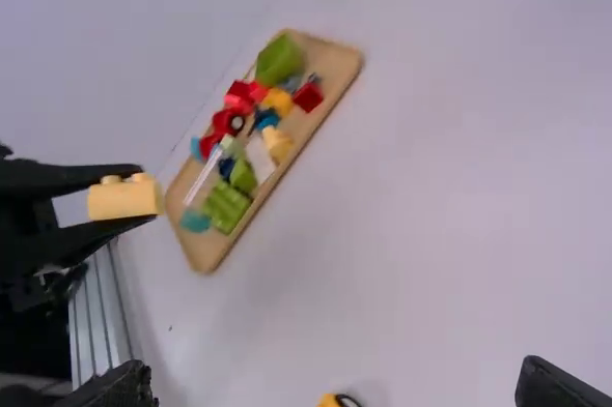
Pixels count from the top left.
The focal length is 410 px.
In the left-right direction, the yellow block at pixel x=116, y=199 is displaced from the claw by 111mm left.
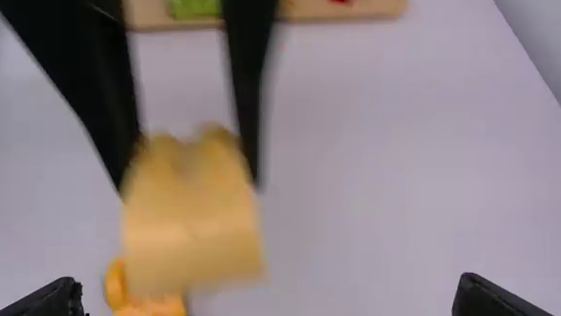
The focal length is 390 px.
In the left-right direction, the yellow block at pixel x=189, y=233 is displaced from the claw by 19mm left.
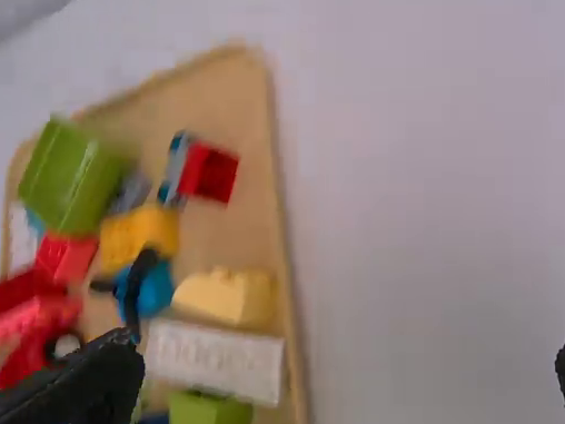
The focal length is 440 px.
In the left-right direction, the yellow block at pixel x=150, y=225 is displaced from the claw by 122mm left.
